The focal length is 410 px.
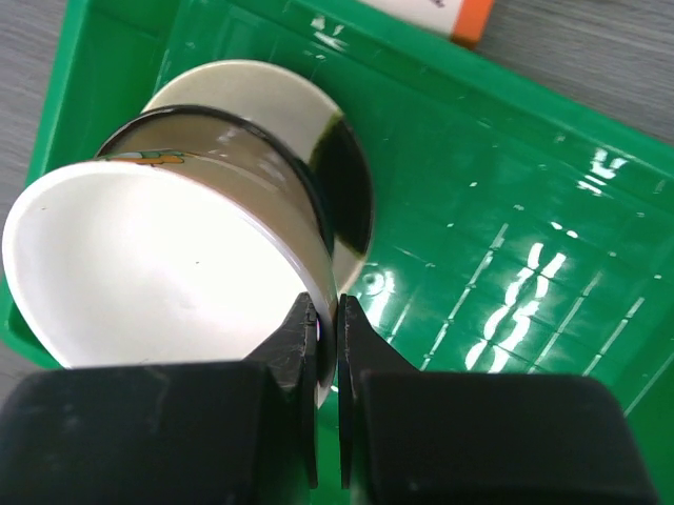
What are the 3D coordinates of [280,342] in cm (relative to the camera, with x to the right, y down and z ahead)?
(-1.3, 2.1, 9.4)

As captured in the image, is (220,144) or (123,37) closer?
(220,144)

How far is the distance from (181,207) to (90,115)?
0.380 feet

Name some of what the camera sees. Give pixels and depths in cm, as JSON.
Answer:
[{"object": "white bowl", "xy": [149, 264], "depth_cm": 15.7}]

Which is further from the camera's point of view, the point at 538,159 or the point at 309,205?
the point at 538,159

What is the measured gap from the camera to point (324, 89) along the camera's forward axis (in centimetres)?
23.0

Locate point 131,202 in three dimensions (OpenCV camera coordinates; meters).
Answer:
(-0.072, -0.017, 0.141)

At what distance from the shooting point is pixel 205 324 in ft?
0.54

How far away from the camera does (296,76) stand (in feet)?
0.68

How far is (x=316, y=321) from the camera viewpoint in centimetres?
11.5

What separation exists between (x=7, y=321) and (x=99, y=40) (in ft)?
0.54

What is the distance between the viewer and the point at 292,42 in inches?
8.91

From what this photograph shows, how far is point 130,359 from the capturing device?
161mm

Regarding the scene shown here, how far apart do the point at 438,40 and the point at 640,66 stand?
11.8cm

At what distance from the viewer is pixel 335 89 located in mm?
229

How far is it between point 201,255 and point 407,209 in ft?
0.41

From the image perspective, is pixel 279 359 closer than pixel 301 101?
Yes

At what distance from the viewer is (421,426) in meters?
0.03
